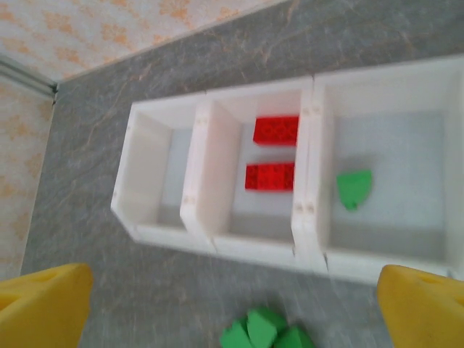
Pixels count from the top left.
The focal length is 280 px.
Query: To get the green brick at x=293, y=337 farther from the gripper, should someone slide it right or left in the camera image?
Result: right
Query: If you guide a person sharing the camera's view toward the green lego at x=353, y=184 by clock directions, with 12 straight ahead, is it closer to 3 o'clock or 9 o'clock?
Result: 3 o'clock
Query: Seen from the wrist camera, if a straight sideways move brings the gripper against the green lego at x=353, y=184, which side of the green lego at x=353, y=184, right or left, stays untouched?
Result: right
